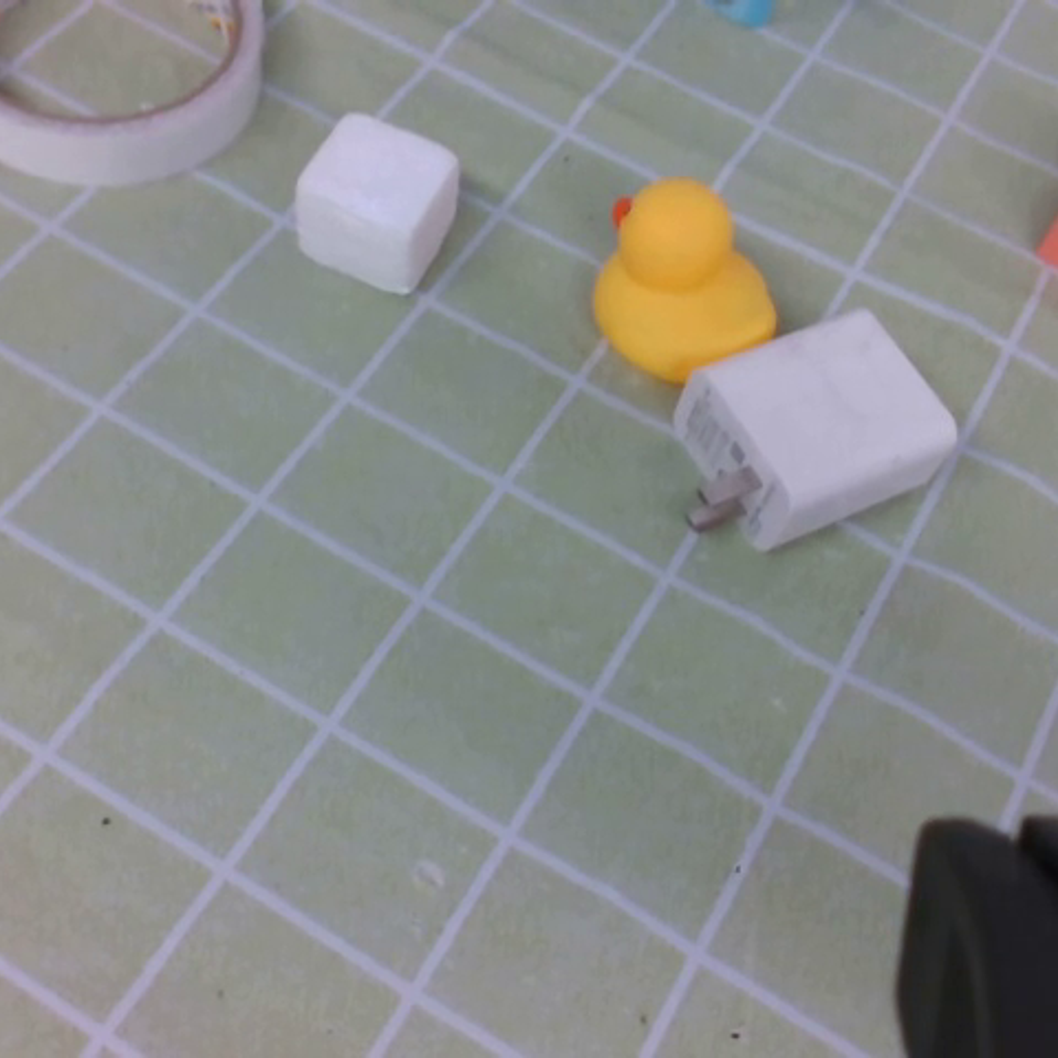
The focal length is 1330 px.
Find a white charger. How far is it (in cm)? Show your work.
Position in the image: (818, 426)
Edge pixels: (702, 474), (924, 381)
Size in the image = sqrt((924 - 702)^2 + (474 - 381)^2) = 241 px
True size ≈ 6.2 cm
Distance = focal length * true size / size in the image = 1330 * 6.2 / 241 = 34.2 cm
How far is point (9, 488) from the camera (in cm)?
34.2
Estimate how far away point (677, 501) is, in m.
0.362
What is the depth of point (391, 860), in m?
0.305
